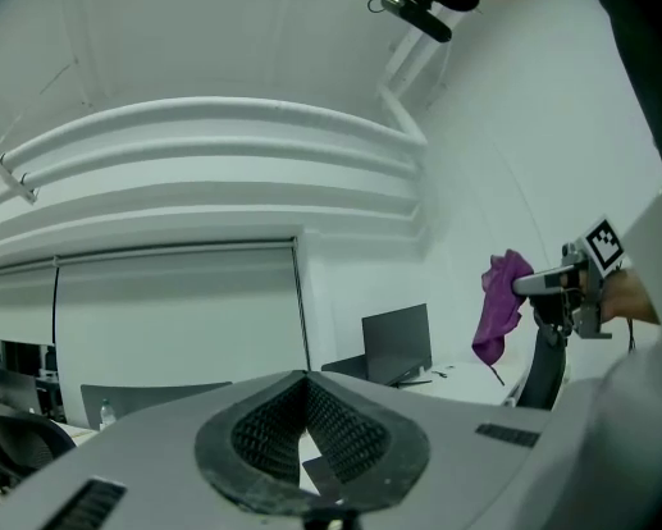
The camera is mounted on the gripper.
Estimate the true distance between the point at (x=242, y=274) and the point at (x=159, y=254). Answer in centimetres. Roughly 54.3cm in a straight line.
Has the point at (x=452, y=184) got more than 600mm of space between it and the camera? yes
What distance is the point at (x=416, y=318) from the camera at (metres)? The point at (x=416, y=318) sits about 1.098m away.
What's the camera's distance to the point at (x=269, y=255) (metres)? I'd say 1.206m.
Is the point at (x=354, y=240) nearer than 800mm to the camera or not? no
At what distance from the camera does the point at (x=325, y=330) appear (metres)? About 0.996m from the camera.
